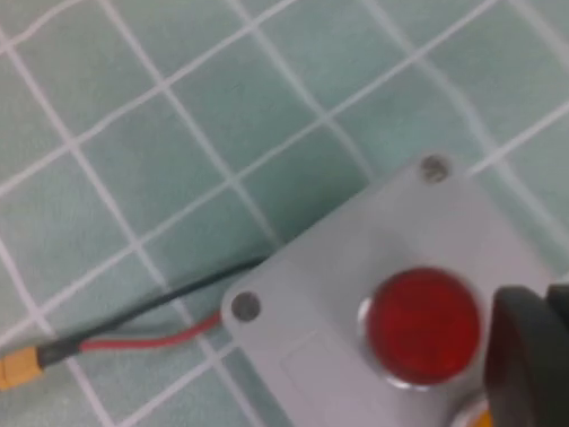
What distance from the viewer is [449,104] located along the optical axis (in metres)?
0.261

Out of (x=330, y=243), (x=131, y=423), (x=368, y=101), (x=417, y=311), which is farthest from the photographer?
(x=368, y=101)

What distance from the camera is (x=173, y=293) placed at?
246mm

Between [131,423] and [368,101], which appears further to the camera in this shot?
[368,101]

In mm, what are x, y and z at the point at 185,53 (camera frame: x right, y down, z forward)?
(-39, -64, 271)

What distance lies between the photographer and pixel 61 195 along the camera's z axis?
25.9cm

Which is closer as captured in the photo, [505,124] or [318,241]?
[318,241]

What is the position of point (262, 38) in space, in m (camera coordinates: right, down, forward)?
(-0.009, -0.070, 0.271)

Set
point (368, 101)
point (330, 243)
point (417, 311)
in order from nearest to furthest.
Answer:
point (417, 311)
point (330, 243)
point (368, 101)

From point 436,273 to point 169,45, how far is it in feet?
0.519

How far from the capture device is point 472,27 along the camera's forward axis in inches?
10.55

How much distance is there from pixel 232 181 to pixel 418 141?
72 millimetres

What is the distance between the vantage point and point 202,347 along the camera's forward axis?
24.2 centimetres

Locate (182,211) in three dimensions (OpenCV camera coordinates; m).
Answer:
(-0.038, -0.001, 0.256)

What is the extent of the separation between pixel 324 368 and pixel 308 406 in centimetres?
1.0

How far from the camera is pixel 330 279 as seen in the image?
0.186 meters

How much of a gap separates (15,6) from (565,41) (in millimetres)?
219

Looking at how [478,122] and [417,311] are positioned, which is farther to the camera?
[478,122]

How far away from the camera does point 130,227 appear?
255 millimetres

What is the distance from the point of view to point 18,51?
0.275m

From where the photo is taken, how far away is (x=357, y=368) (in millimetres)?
179

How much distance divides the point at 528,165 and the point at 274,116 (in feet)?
0.316

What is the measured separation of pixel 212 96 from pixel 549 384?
0.216 meters
